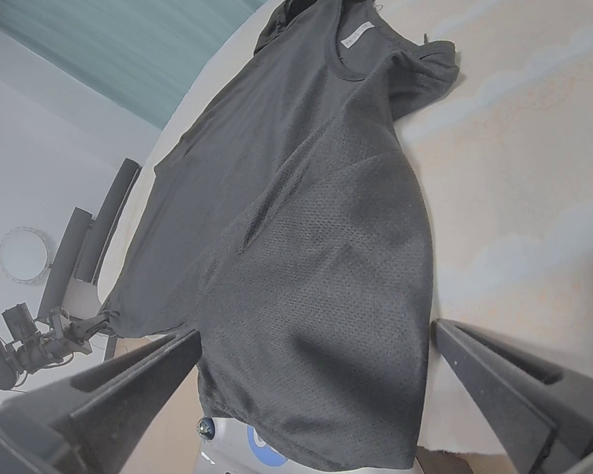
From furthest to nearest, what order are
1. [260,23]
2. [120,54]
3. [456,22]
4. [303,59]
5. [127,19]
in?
[120,54] → [127,19] → [260,23] → [303,59] → [456,22]

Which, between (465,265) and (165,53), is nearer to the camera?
(465,265)

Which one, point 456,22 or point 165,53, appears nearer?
point 456,22

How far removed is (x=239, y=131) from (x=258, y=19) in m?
0.726

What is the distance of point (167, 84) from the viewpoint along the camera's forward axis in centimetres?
184.6

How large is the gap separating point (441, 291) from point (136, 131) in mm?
2856

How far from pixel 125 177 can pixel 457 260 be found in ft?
8.644

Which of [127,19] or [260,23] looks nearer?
[260,23]

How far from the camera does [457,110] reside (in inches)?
3.82

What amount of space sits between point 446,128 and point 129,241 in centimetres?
67.3

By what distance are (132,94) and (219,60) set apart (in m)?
1.840

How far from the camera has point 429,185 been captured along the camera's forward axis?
99mm

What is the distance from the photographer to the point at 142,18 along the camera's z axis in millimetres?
1239

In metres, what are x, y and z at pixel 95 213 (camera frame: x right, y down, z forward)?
(-1.826, -0.163, 1.926)

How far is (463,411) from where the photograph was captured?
0.066 metres

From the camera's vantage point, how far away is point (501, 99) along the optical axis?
0.081m

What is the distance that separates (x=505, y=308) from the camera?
6.5 cm

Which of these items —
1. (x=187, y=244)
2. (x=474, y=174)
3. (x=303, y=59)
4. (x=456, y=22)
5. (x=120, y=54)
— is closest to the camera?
(x=474, y=174)

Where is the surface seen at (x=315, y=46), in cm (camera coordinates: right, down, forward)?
(1.9, -20.1, 21.9)

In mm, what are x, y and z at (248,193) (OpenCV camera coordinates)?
(-40, -35, 204)

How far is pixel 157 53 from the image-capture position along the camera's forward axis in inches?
60.26

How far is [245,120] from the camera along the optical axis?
279 millimetres

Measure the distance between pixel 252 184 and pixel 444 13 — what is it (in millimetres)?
201
